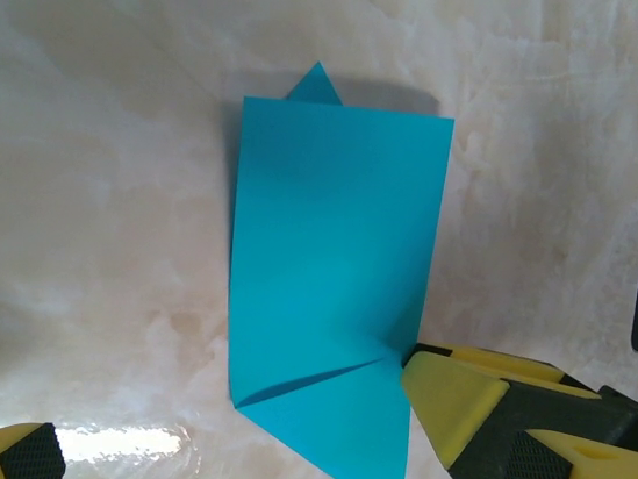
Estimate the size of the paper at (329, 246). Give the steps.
Real size: about 13.0 cm
Edge pixels: (301, 454), (349, 108)
Size in the image = sqrt((349 - 301)^2 + (454 - 108)^2) = 349 px
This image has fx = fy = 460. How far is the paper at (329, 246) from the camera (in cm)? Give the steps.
Depth = focal length * real size / size in the image = 460 * 13.0 / 349 = 17.1 cm
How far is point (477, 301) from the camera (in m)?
0.241
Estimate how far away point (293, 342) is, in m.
0.164
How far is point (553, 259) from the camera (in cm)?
29.0
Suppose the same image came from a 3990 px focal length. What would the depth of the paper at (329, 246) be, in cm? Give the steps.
Depth = focal length * real size / size in the image = 3990 * 13.0 / 349 = 148.6 cm
